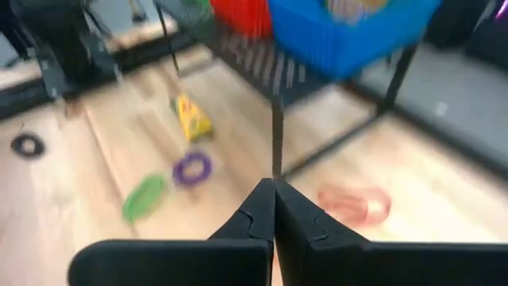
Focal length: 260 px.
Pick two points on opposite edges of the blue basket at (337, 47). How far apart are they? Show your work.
Actual span ~ 15.4 cm
Edge pixels: (276, 39), (417, 39)
Apparent span = 417 - 276 = 141 px
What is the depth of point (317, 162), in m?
0.346
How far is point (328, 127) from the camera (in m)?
0.387
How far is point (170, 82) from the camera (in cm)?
47.9
